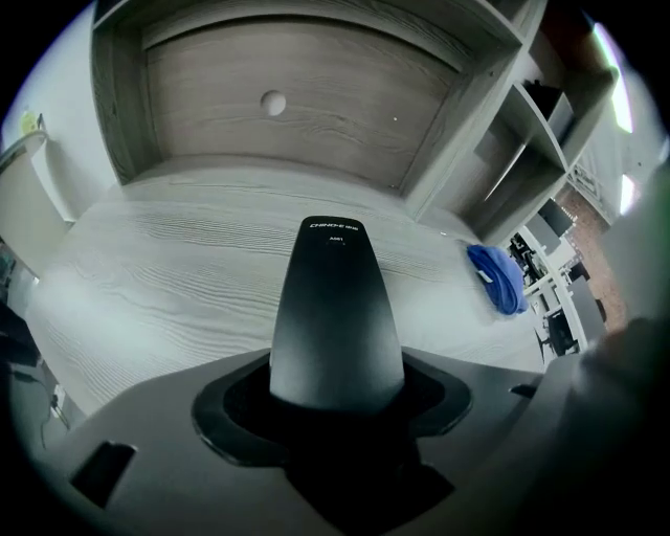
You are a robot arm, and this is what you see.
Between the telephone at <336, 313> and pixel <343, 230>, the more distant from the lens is pixel <343, 230>.
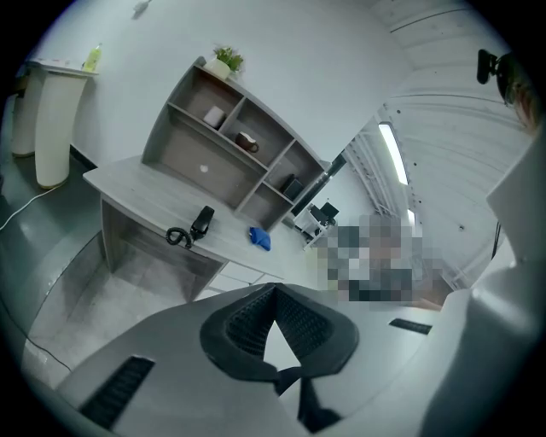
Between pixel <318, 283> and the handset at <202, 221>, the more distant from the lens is pixel <318, 283>.
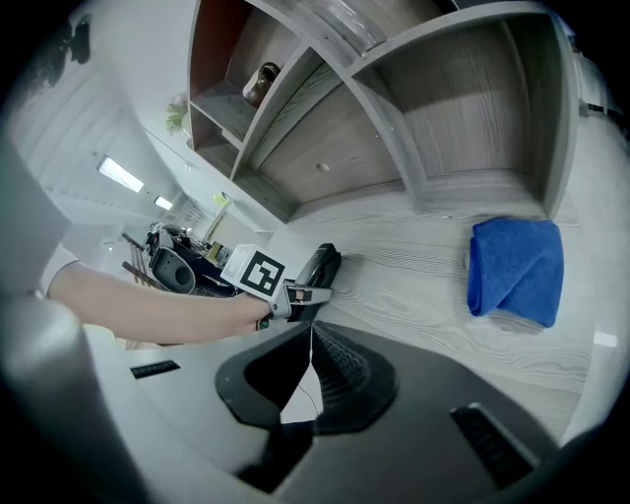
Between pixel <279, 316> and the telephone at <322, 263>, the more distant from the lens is the telephone at <322, 263>.
